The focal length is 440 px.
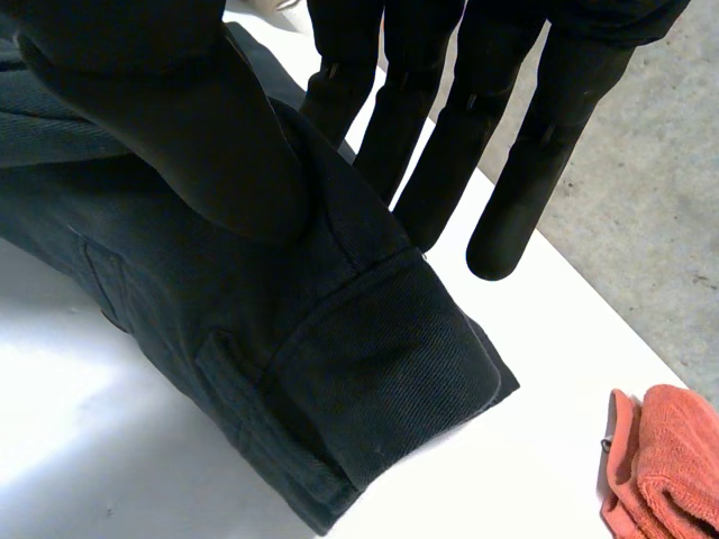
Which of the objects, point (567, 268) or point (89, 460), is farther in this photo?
point (567, 268)

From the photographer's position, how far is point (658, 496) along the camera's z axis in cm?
29.0

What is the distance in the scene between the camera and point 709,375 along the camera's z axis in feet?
1.913

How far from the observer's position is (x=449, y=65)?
698 mm

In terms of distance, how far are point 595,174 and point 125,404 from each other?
632 mm

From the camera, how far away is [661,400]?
39.7cm

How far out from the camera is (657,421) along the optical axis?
1.170 ft

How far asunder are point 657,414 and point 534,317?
135 millimetres

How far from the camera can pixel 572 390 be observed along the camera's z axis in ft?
1.329

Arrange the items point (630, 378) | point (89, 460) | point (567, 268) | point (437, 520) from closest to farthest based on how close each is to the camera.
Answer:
1. point (89, 460)
2. point (437, 520)
3. point (630, 378)
4. point (567, 268)

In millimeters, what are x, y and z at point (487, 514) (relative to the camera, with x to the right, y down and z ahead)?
(77, 146, 258)

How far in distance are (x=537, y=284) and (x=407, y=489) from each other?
1.172ft

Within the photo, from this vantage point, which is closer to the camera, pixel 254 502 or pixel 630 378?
pixel 254 502

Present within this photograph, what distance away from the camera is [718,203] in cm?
53.9

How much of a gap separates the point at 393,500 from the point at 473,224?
37.2cm

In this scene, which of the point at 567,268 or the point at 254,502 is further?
the point at 567,268

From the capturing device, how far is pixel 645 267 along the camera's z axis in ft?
1.966

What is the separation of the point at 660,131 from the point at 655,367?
0.305 metres

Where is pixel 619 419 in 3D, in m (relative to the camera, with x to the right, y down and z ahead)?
(0.234, 0.136, 0.388)

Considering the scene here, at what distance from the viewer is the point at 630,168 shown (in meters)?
0.584

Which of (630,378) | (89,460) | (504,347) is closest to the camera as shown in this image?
(89,460)

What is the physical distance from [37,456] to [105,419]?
0.025 m

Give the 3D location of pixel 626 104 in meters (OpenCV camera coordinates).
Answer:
(0.353, -0.210, 0.571)
